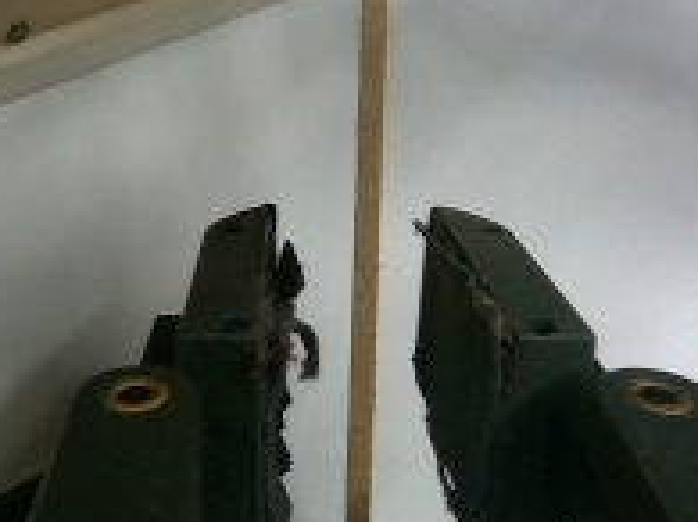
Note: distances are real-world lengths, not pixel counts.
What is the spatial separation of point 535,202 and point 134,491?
0.174 meters

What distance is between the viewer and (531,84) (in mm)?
244

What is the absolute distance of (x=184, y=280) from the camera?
16.9 cm

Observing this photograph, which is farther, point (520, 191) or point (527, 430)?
point (520, 191)

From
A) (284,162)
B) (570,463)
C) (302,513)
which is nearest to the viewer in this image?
(570,463)

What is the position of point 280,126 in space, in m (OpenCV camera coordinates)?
(-0.018, -0.035, 0.202)

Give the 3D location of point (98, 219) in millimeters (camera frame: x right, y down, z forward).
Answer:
(-57, -9, 170)

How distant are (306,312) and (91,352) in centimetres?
4.8

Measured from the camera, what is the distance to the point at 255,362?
77 millimetres

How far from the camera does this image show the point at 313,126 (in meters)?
0.206

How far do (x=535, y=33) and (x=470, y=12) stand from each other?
0.023m

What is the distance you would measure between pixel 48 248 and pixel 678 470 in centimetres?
13.6

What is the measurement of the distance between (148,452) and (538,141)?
0.188 m

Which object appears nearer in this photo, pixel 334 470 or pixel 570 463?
pixel 570 463

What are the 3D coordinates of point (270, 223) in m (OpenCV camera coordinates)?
(-0.011, -0.005, 0.110)

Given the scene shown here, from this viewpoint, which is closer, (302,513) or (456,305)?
(456,305)

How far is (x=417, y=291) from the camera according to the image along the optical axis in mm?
187

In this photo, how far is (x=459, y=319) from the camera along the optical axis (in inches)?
3.59

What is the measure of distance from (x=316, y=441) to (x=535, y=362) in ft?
0.289

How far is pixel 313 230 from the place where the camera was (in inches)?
7.36

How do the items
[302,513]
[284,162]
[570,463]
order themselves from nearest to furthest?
[570,463]
[302,513]
[284,162]

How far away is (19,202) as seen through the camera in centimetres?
16.7

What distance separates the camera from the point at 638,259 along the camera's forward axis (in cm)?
21.6
